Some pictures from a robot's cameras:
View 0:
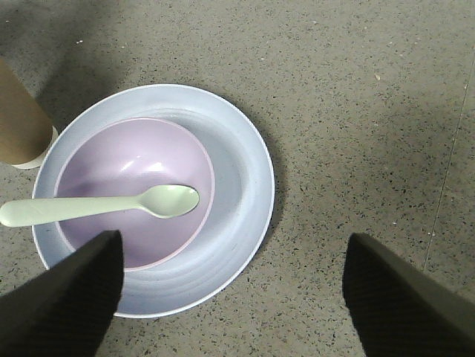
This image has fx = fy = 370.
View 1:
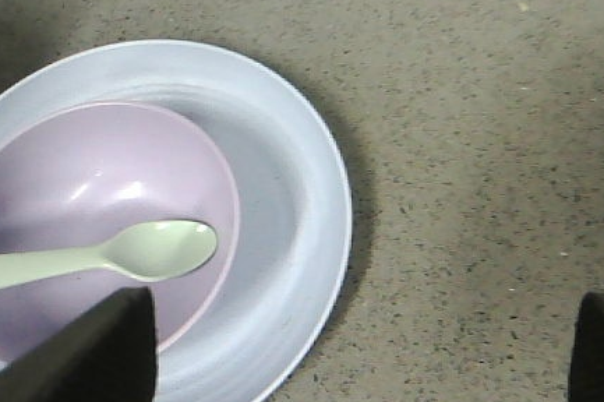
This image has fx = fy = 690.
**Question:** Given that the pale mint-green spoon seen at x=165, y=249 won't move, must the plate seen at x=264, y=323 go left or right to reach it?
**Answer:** Left

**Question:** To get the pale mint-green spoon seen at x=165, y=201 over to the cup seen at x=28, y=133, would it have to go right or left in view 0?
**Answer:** Left

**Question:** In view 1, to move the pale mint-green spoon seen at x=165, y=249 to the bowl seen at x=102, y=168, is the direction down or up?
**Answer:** Up

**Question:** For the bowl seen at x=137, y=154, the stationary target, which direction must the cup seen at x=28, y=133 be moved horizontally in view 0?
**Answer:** Right

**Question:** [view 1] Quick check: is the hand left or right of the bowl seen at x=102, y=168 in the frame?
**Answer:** Right

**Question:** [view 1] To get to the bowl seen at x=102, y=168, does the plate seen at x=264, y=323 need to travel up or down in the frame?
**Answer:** Up

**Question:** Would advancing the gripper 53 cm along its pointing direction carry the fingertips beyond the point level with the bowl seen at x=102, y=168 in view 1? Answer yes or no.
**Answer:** Yes

